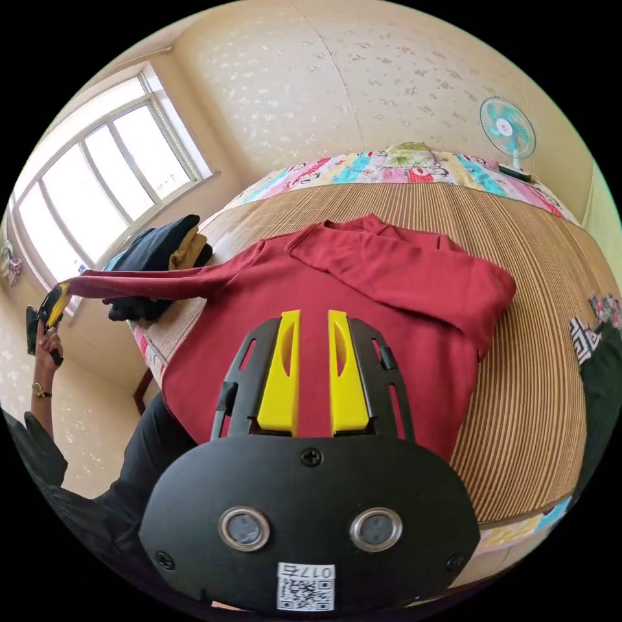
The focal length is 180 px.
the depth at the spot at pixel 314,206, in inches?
Approximately 24.0 in.
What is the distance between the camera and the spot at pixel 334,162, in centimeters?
It's about 99.7 cm away.
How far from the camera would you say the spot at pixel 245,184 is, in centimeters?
162.1 cm, roughly.
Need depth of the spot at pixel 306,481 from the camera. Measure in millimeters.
It's 38 mm away.
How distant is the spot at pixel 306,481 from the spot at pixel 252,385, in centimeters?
About 4.4 cm, straight-line.
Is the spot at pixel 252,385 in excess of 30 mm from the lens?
yep
